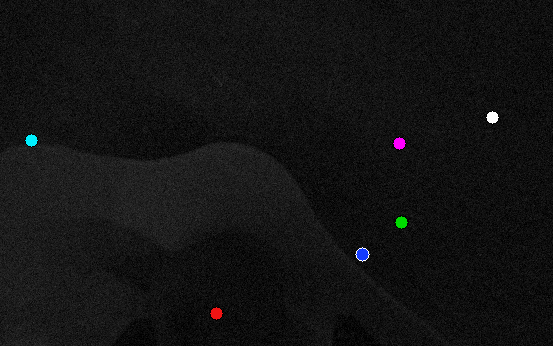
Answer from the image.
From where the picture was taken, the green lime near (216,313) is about 0.10 metres away.
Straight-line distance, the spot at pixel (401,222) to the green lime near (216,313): 0.11 metres.
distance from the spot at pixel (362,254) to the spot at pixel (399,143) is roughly 0.06 metres
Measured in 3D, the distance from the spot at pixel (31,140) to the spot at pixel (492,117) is 0.27 metres.
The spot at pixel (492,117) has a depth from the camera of 0.17 metres.
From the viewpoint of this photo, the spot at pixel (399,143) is 0.17 metres away.
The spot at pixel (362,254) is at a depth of 0.17 metres.
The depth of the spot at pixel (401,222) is 0.17 metres.
